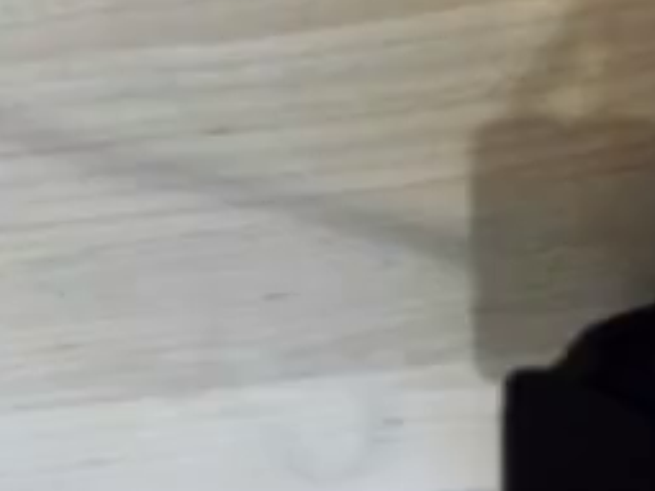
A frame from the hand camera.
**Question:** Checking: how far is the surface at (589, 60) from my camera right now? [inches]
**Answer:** About 6.5 inches

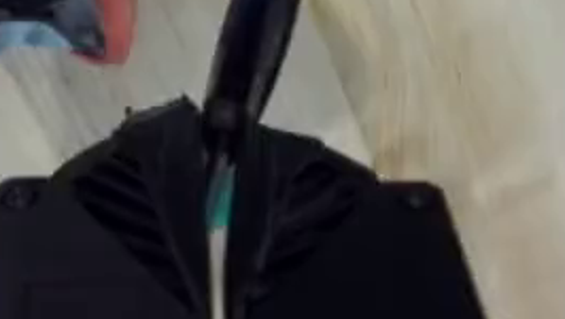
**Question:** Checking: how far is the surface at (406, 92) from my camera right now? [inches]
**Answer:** About 15.2 inches

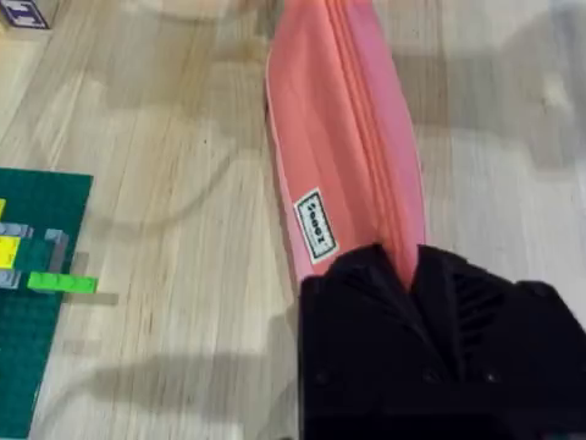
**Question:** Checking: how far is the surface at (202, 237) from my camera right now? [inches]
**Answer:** About 11.4 inches

